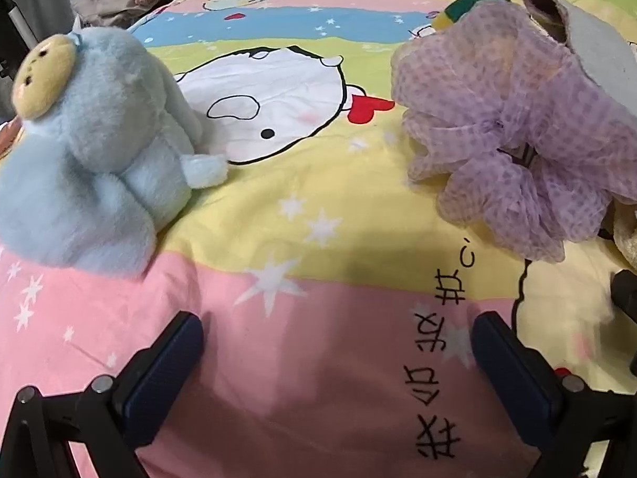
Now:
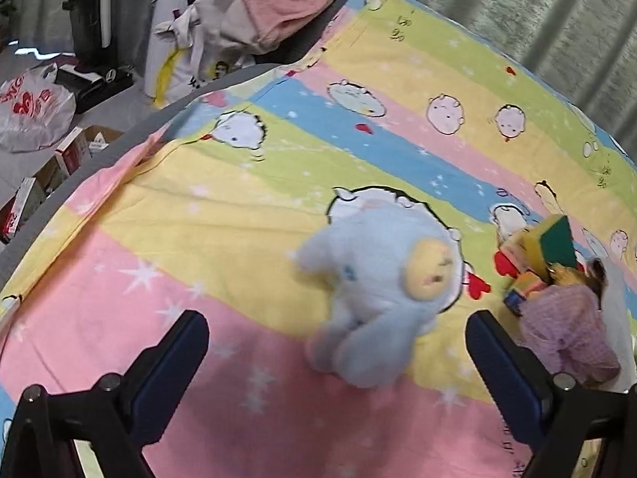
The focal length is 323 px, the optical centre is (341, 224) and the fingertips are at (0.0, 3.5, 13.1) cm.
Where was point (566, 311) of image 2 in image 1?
[475, 60]
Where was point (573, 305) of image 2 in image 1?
[483, 43]
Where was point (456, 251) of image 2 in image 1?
[330, 77]
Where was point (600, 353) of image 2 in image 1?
[588, 118]
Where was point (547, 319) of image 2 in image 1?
[434, 86]
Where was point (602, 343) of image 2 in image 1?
[584, 90]
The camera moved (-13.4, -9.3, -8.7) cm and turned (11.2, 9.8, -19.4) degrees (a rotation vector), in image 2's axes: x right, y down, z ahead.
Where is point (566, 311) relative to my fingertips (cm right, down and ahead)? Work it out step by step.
Same point in image 1: (475, 60)
Lens distortion: too large to triangulate
Estimated depth ≈ 20.2 cm
Right of the camera ≈ 17.8 cm
Down from the camera ≈ 6.9 cm
From the fingertips = (right, down, depth) − fingertips = (17.8, 6.9, 20.2) − (0.0, 3.5, 13.1) = (17.8, 3.4, 7.1) cm
Between the fingers? no
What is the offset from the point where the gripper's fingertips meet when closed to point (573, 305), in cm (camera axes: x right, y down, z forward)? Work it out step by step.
Same point in image 1: (483, 43)
Lens distortion: too large to triangulate
Estimated depth ≈ 20.0 cm
Right of the camera ≈ 18.2 cm
Down from the camera ≈ 6.4 cm
From the fingertips = (right, down, depth) − fingertips = (18.2, 6.4, 20.0) − (0.0, 3.5, 13.1) = (18.2, 2.9, 6.9) cm
Between the fingers? no
